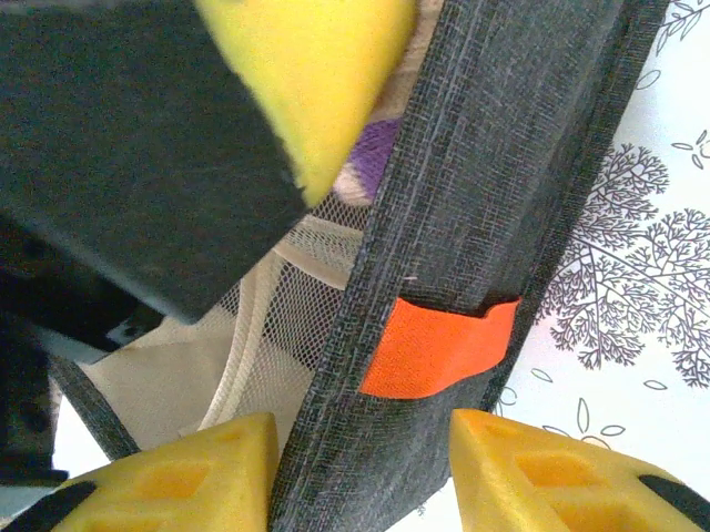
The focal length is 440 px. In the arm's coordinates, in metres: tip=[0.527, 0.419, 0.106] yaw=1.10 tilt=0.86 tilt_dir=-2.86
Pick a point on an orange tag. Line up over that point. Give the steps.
Orange tag: pixel (439, 347)
Where the gripper would land: (363, 430)
Gap right in the image ≈ 0.016 m
Gap up in the image ≈ 0.018 m
Image right, in the arm's axes = (cos(yaw), sin(yaw)) = (cos(1.10), sin(1.10)) = (0.454, 0.891)
Image up, in the arm's axes = (-sin(yaw), cos(yaw)) = (-0.891, 0.454)
Move = gap right × image right + gap up × image up = 0.016 × (0.454, 0.891) + 0.018 × (-0.891, 0.454) = (-0.009, 0.022) m
Goal = tip + move = (0.527, 0.419) + (-0.009, 0.022) = (0.518, 0.441) m
Length of the move = √((-0.009)² + 0.022²) = 0.024 m
Lined up to begin with (within 0.02 m)? 0.024 ≥ 0.02, so no
